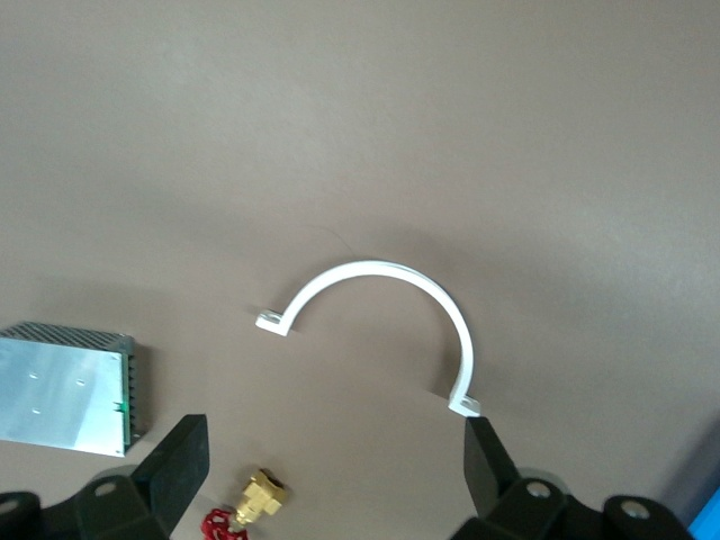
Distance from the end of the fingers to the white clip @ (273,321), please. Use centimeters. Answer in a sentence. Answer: The straight-line distance between the gripper tips and the white clip @ (273,321) is 21 cm.
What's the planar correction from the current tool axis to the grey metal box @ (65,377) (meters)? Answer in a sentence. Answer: Aligning the claw with the grey metal box @ (65,377) in the gripper's own frame takes 0.24 m left and 0.04 m down.
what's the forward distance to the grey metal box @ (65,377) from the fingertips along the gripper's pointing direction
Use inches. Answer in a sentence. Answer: Depth-wise, along the approach, the grey metal box @ (65,377) lies in front of the fingers by 8 in.
